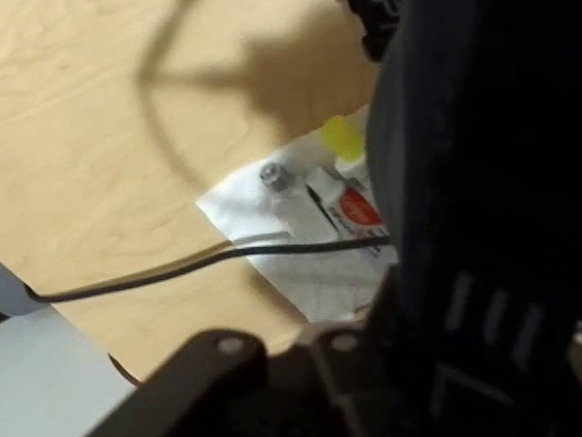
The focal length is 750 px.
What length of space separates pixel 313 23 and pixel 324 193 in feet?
0.420

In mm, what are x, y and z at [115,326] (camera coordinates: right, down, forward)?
(-153, 94, 650)

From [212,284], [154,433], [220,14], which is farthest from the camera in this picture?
[212,284]

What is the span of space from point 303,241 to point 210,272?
0.085 m

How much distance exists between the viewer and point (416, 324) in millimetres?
120

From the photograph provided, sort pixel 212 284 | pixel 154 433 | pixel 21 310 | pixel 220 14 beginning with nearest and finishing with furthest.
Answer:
1. pixel 154 433
2. pixel 220 14
3. pixel 212 284
4. pixel 21 310

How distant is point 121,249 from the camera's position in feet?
1.957

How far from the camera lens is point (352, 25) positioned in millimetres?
490

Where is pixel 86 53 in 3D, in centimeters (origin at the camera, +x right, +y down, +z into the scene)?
(-13.4, -10.7, 49.5)

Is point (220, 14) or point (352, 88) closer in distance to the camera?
point (220, 14)

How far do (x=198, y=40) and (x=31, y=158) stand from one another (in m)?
0.155

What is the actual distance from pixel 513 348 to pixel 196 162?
17.66 inches

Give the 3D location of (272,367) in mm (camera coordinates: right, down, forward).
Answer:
(-3, 25, 126)

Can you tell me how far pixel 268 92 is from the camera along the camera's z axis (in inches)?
20.38

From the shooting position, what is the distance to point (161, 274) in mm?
611

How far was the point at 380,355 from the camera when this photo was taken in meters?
0.125

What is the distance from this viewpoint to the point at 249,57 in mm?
501

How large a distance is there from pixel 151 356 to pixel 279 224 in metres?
0.194

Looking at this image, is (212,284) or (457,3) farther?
(212,284)

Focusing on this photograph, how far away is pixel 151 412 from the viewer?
106 millimetres

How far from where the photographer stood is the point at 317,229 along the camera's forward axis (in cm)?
57.8

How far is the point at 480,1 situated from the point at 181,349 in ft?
0.228

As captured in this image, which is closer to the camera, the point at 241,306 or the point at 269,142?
the point at 269,142
